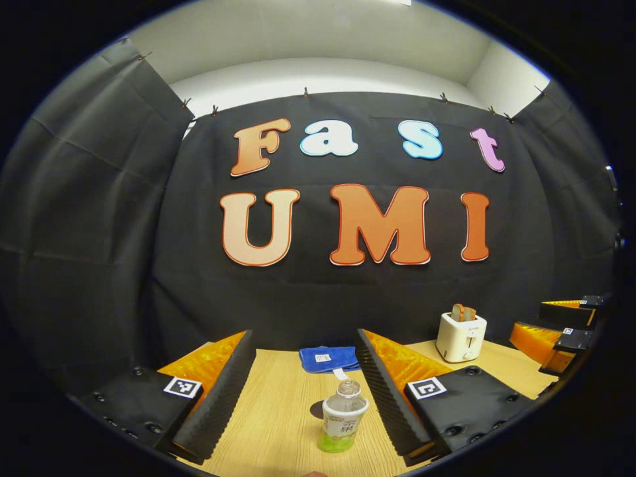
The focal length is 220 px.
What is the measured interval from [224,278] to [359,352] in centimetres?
66.9

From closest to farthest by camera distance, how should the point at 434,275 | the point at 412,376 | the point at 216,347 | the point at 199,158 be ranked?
1. the point at 412,376
2. the point at 216,347
3. the point at 434,275
4. the point at 199,158

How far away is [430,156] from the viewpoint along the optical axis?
714 mm

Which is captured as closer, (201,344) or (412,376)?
(412,376)

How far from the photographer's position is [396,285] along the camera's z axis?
65.1 cm

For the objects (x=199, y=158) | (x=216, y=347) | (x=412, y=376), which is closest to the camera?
(x=412, y=376)

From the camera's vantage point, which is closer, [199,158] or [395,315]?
[395,315]

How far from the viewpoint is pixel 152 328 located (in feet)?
1.795

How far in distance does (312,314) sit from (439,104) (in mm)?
1300

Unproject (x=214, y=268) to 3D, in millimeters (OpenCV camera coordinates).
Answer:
(-374, 125, 701)

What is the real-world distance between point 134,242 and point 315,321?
72.2 cm

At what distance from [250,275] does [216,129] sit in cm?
90.8

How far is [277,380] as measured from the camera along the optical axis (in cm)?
45.8

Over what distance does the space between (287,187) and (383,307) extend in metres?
0.586

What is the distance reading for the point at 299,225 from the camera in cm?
70.2

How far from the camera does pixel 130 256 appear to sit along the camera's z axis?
1.681ft

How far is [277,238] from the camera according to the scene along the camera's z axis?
696 millimetres

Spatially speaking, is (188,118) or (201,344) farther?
(188,118)

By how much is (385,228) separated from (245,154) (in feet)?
2.241

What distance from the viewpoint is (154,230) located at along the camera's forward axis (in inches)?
26.92

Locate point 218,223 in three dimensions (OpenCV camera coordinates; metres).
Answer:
(-0.376, -0.066, 0.744)

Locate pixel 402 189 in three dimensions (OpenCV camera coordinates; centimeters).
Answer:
(29.8, -19.6, 68.5)

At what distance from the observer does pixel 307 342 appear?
65.9 centimetres
